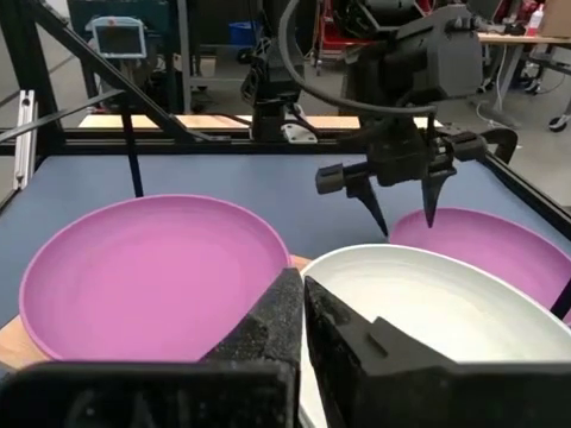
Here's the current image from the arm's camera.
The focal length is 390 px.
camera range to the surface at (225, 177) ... 22.3 in.
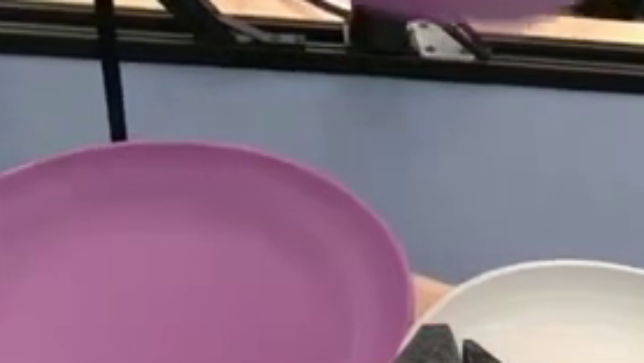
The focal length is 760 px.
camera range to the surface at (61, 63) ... 24.4 in.
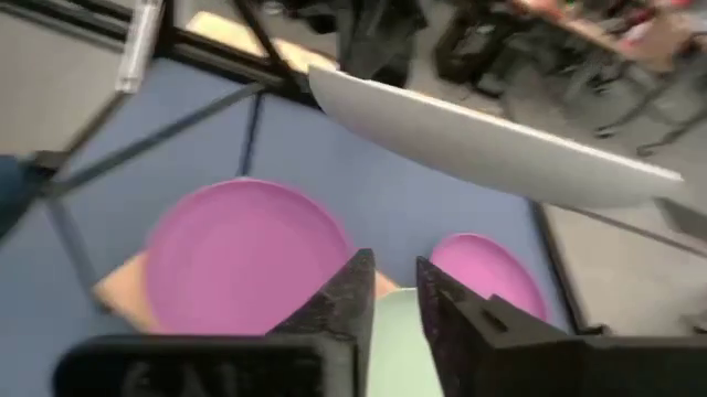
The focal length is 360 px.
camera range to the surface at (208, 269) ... 12.7 in.
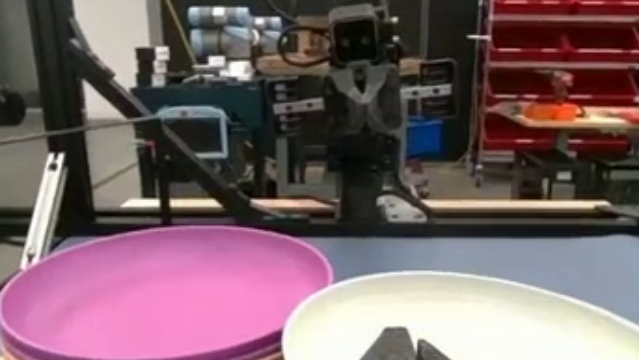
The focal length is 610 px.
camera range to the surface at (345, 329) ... 12.5 in.
